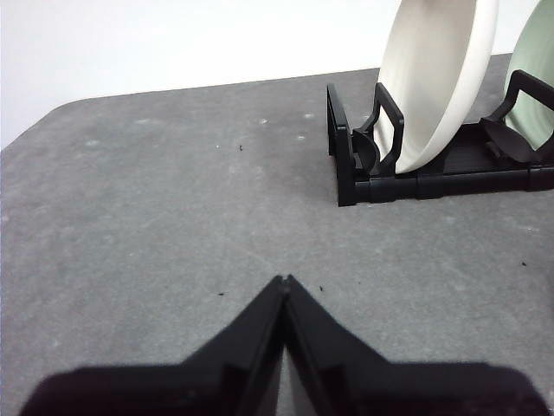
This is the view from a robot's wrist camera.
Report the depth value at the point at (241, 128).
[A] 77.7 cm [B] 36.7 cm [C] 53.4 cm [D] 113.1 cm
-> [C] 53.4 cm
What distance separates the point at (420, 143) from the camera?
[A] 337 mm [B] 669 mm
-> [A] 337 mm
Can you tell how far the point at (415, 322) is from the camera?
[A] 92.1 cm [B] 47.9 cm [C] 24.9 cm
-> [C] 24.9 cm
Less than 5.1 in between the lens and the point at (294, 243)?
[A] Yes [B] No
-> [B] No
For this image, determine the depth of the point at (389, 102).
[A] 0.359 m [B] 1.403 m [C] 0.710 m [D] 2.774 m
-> [A] 0.359 m
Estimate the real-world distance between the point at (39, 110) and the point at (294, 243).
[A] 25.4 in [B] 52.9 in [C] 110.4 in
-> [A] 25.4 in
